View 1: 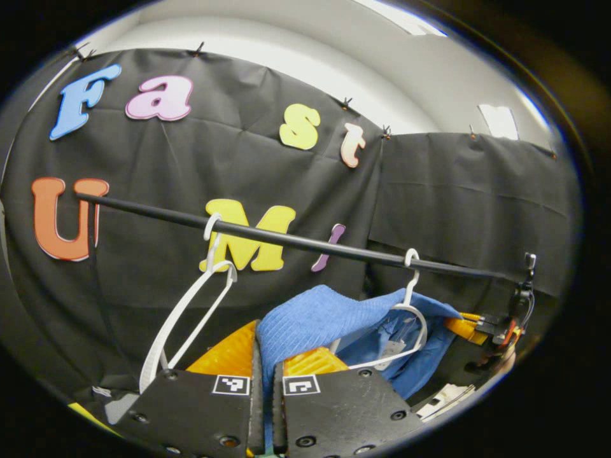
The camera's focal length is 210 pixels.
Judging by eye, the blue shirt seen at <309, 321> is 11 cm from the camera.
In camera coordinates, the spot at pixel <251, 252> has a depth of 66 cm.
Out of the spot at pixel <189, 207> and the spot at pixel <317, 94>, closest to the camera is the spot at pixel <189, 207>.
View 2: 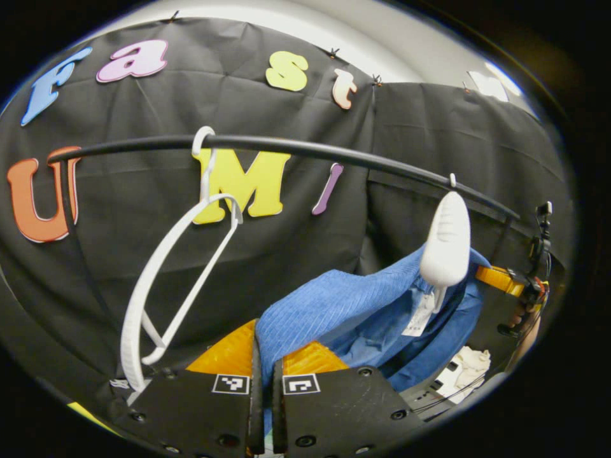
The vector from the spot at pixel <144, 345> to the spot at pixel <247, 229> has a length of 70 cm.
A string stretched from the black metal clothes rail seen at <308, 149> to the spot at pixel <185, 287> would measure 61 cm.
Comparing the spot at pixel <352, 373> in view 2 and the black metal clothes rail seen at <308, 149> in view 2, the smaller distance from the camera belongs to the spot at pixel <352, 373> in view 2.
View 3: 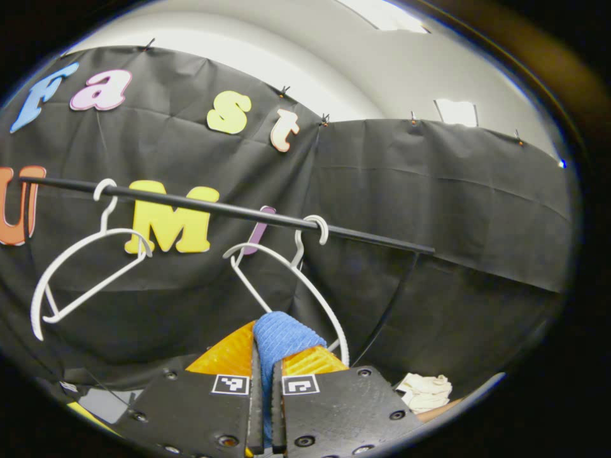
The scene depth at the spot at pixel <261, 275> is 93 cm.
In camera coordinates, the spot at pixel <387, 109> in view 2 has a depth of 82 cm.
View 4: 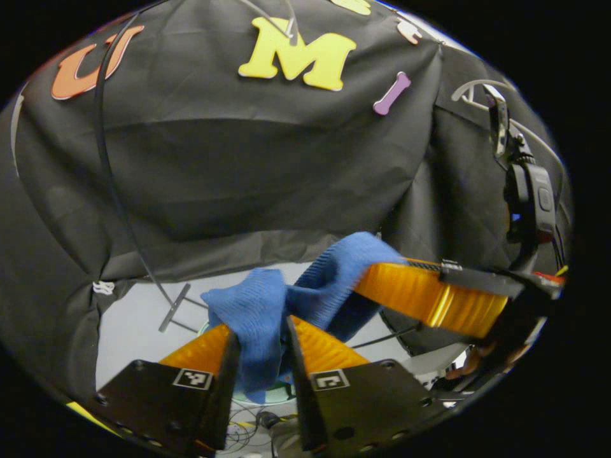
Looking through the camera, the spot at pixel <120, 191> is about 41 cm away.
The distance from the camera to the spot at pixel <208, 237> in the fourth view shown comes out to 70 cm.
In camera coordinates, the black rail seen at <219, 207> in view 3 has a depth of 23 cm.
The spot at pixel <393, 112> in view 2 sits 80 cm from the camera.
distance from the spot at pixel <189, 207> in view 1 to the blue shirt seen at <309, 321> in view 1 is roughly 55 cm
